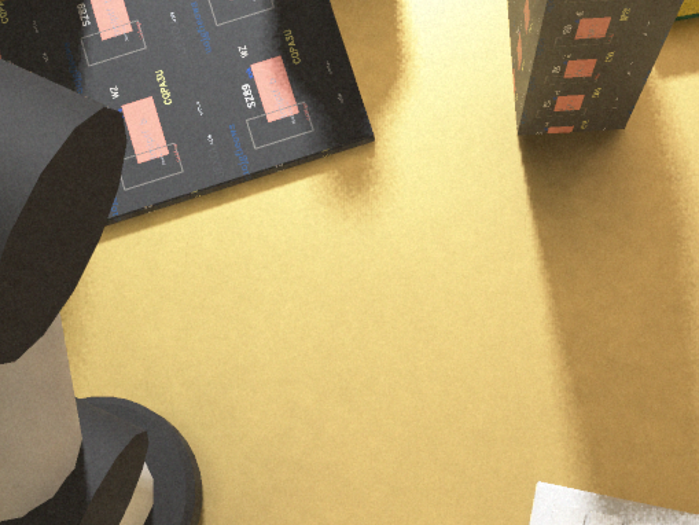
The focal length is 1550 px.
In this picture, how far from the camera is the book @ (195, 59)? Measure in centimetres. Answer in a sentence.
It's 85.0 centimetres away.
What's the camera's distance to pixel (78, 37)? Measure in centimetres. Tell me briefly.
Close to 85.6 centimetres.
Determine whether pixel (681, 382) is located at a distance greater than 200 centimetres from the camera. True or false?
false
